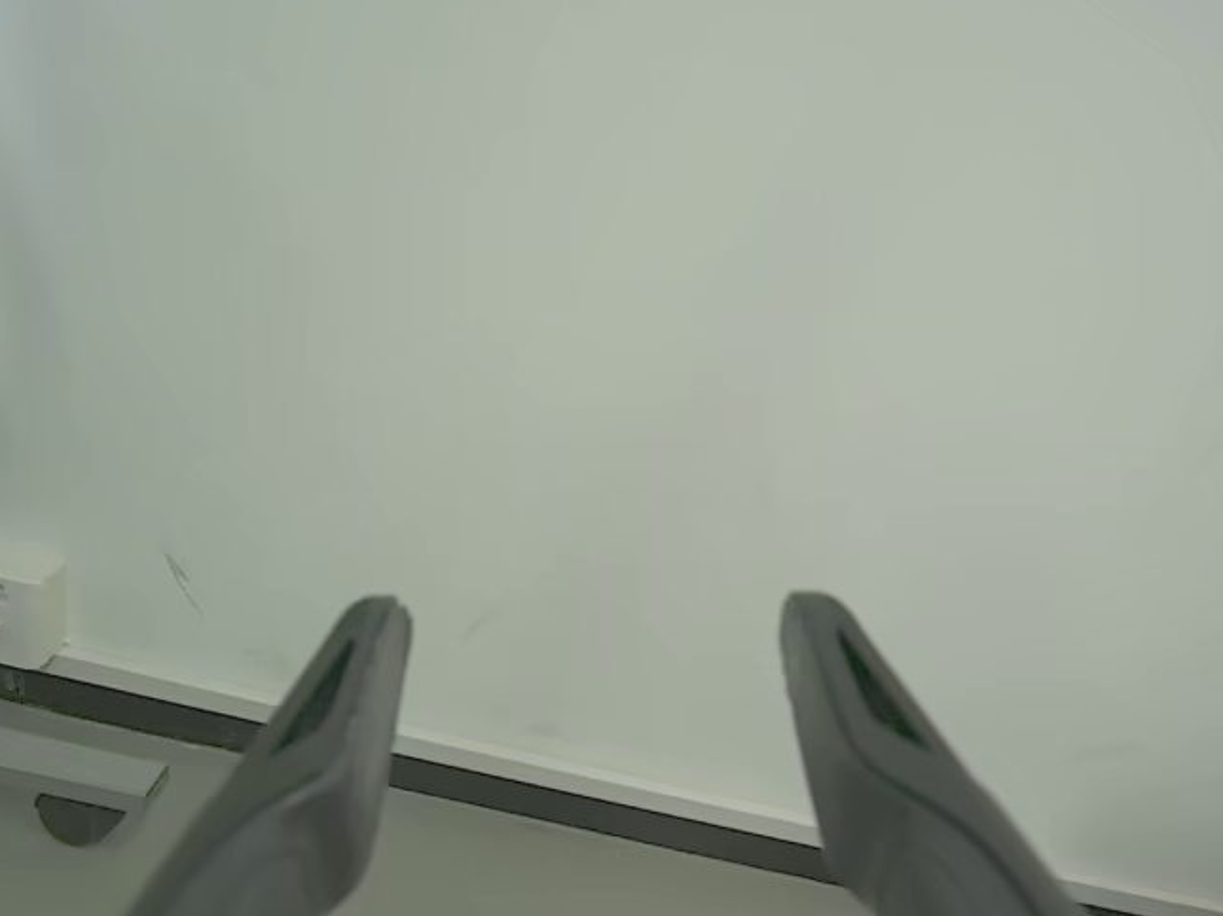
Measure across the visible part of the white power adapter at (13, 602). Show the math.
Real size ~ 11.1 cm
Edge pixels: (13, 541), (13, 666)
Apparent size = 666 - 541 = 125 px
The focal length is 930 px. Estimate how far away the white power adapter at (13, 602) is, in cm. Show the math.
Depth = focal length * real size / apparent size = 930 * 11.1 / 125 = 82.6 cm
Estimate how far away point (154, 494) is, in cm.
78.3
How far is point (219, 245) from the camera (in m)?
0.696
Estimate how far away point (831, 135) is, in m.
0.635
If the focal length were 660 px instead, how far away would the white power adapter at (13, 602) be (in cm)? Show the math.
Depth = focal length * real size / apparent size = 660 * 11.1 / 125 = 58.6 cm
